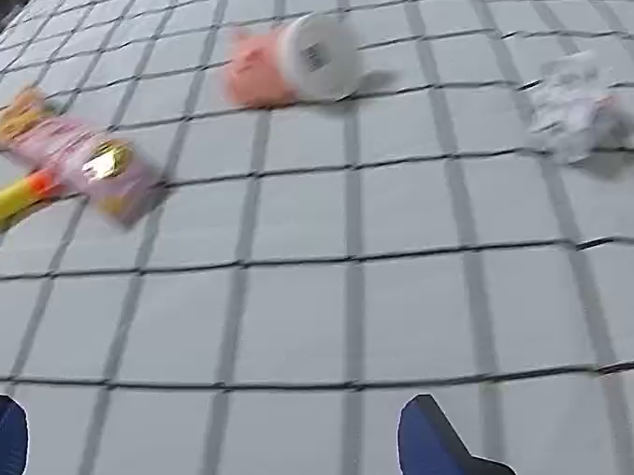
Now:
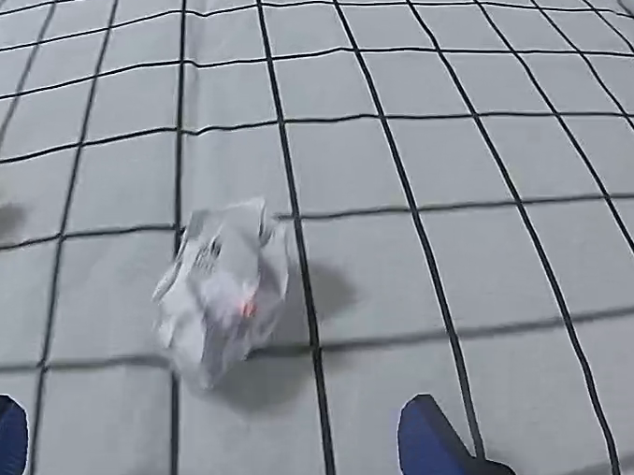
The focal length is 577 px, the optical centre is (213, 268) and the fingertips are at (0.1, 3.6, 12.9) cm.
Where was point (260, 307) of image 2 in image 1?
[608, 106]
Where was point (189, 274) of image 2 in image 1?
[556, 89]
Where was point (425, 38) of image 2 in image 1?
out of view
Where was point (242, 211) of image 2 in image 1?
[578, 63]
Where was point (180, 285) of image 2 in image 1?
[553, 93]
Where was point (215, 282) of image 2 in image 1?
[580, 91]
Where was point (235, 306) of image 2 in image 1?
[598, 101]
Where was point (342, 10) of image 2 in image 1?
out of view
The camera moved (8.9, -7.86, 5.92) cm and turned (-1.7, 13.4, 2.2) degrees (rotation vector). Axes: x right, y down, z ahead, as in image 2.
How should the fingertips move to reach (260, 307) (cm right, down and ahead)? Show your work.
Same point in image 1: (608, 106)
Lens distortion: too large to triangulate
Depth ≈ 13.6 cm
Right of the camera = (x - centre x) · depth / focal length = (260 - 213) · 13.6 / 577 = 1.1 cm
Down from the camera = (y - centre y) · depth / focal length = (307 - 268) · 13.6 / 577 = 0.9 cm
Offset = (right, down, depth) - fingertips = (1.1, 0.9, 13.6) - (0.1, 3.6, 12.9) = (1.0, -2.7, 0.7) cm
Between the fingers? no
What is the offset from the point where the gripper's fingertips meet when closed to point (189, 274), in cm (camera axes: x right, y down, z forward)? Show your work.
Same point in image 1: (556, 89)
Lens distortion: too large to triangulate
Depth ≈ 14.2 cm
Right of the camera = (x - centre x) · depth / focal length = (189 - 213) · 14.2 / 577 = -0.6 cm
Down from the camera = (y - centre y) · depth / focal length = (274 - 268) · 14.2 / 577 = 0.1 cm
Offset = (right, down, depth) - fingertips = (-0.6, 0.1, 14.2) - (0.1, 3.6, 12.9) = (-0.7, -3.5, 1.3) cm
Between the fingers? no
